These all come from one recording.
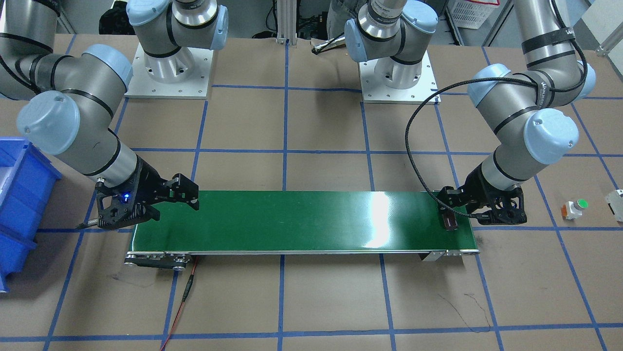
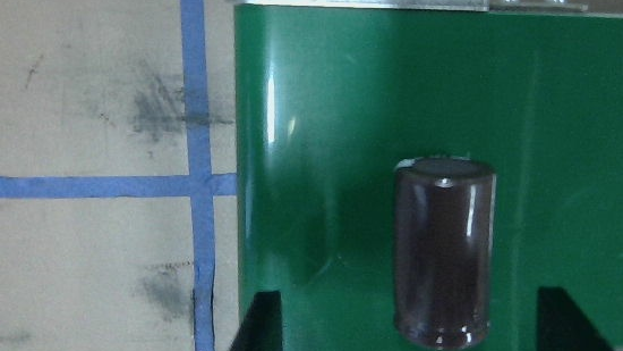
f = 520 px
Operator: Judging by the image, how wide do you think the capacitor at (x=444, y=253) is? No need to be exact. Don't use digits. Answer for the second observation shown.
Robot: Three centimetres.
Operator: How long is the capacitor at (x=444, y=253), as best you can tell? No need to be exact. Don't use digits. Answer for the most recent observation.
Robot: Six centimetres.
